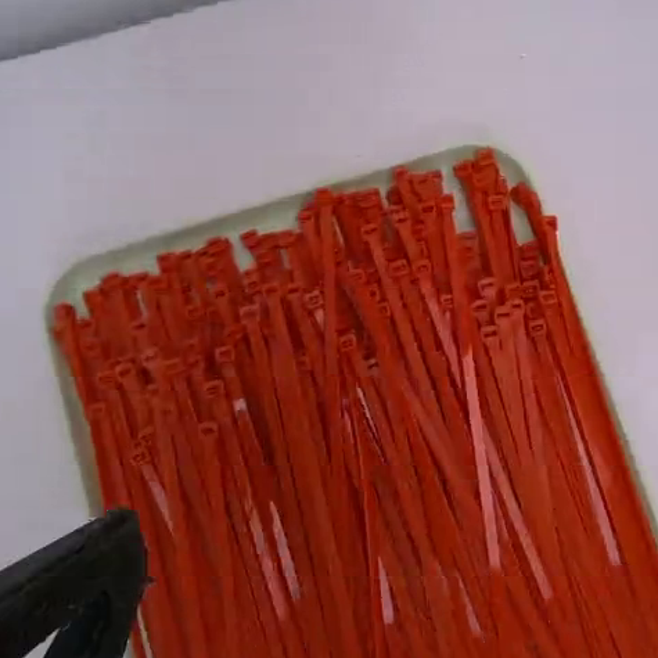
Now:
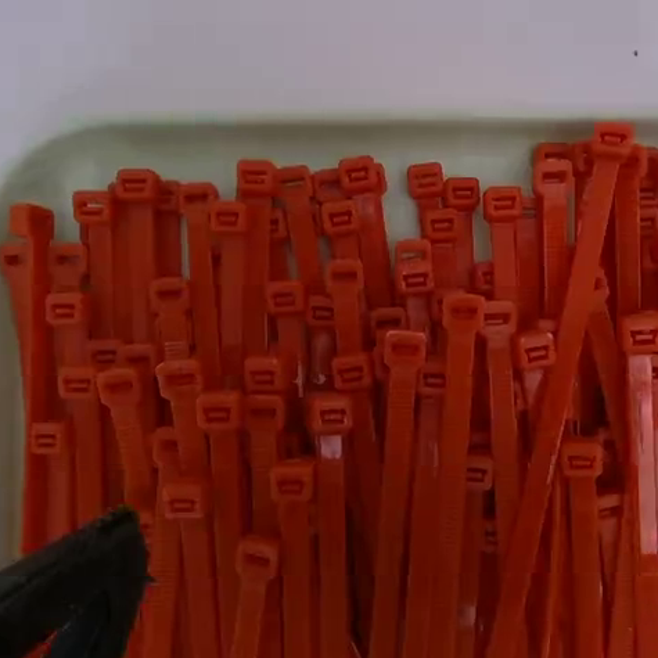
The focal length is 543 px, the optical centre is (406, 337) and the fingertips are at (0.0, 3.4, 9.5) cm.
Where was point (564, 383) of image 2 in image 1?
[331, 310]
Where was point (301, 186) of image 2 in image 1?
[190, 259]
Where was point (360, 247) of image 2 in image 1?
[224, 278]
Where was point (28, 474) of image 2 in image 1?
[91, 429]
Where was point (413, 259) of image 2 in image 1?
[250, 276]
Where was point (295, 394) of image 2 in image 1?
[209, 353]
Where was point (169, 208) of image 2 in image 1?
[129, 287]
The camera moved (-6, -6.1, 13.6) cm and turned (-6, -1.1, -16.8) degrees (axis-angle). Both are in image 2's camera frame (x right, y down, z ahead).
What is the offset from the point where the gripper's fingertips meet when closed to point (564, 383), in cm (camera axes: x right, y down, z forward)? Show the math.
Match in image 1: (331, 310)
Lens distortion: small
Without the rotation = (331, 310) rotated by (6, 1.1, 16.8) degrees = (360, 234)
Parallax in x = 360 - 564 = -204 px
Pixels from centre = 360 - 406 = -46 px
Depth = (focal length * move right - pixels from centre * move ahead) / parallax = (543 * (-6) - (-46) * 13.6) / (-204) = (-3258 - (-625.6)) / (-204) = -2632.4 / (-204) = 12.9 cm
Right of the camera = (x - centre x) * depth / focal length = (564 - 406) * 12.9 / 543 = 3.8 cm
Down from the camera = (y - centre y) * depth / focal length = (383 - 337) * 12.9 / 543 = 1.1 cm
From the fingertips = (right, down, depth) - fingertips = (3.8, 1.1, 12.9) - (0.0, 3.4, 9.5) = (3.8, -2.3, 3.4) cm
Would the fingertips close on that exact spot? no
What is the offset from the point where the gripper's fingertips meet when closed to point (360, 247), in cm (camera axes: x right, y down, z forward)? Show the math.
Match in image 1: (224, 278)
Lens distortion: small
Without the rotation = (224, 278) rotated by (6, 1.1, 16.8) degrees = (265, 171)
Parallax in x = 265 - 360 = -95 px
Pixels from centre = 265 - 406 = -141 px
Depth = (focal length * move right - pixels from centre * move ahead) / parallax = (543 * (-6) - (-141) * 13.6) / (-95) = (-3258 - (-1917.6)) / (-95) = -1340.4 / (-95) = 14.1 cm
Right of the camera = (x - centre x) * depth / focal length = (360 - 406) * 14.1 / 543 = -1.2 cm
Down from the camera = (y - centre y) * depth / focal length = (247 - 337) * 14.1 / 543 = -2.3 cm
From the fingertips = (right, down, depth) - fingertips = (-1.2, -2.3, 14.1) - (0.0, 3.4, 9.5) = (-1.2, -5.7, 4.6) cm
Would the fingertips close on that exact spot? no
